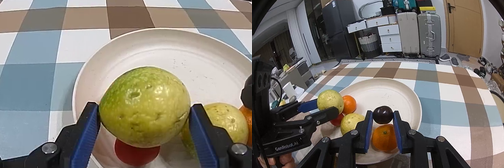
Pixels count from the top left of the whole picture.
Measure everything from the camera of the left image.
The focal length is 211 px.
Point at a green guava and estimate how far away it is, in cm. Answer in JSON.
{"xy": [145, 105], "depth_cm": 10.0}
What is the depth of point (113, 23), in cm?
29.9
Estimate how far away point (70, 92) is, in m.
0.20
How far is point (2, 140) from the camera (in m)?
0.14
